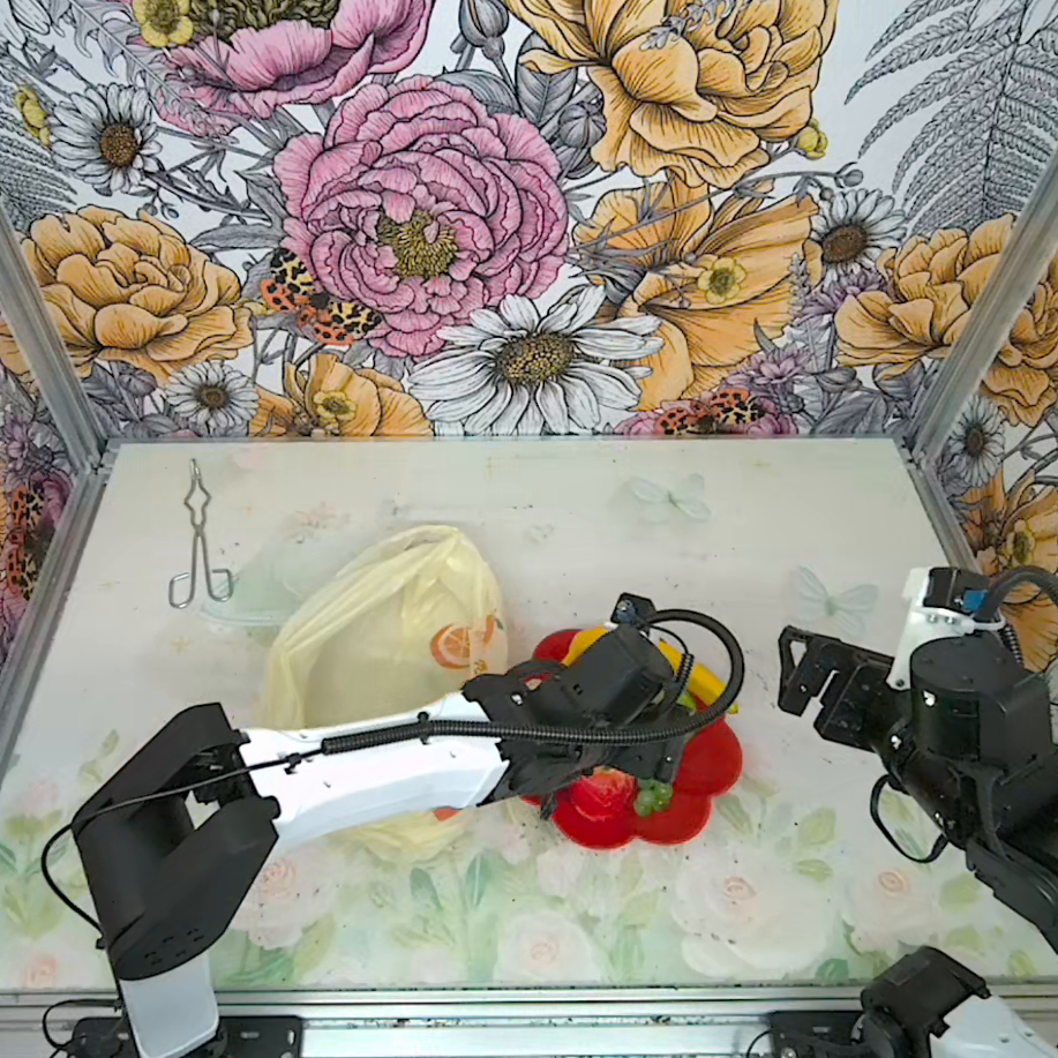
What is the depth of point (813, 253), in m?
1.06
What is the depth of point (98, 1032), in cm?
76.5
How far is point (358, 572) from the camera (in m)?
0.97
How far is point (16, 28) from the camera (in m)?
0.86
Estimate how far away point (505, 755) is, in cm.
57.9
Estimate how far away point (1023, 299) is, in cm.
106.1
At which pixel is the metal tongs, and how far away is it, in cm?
(196, 500), 118.0 cm
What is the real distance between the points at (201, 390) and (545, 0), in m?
0.66
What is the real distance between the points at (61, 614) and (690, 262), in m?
0.88
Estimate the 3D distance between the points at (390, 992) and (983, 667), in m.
0.59
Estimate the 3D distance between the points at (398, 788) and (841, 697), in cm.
31.9
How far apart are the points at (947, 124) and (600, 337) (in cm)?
44.0
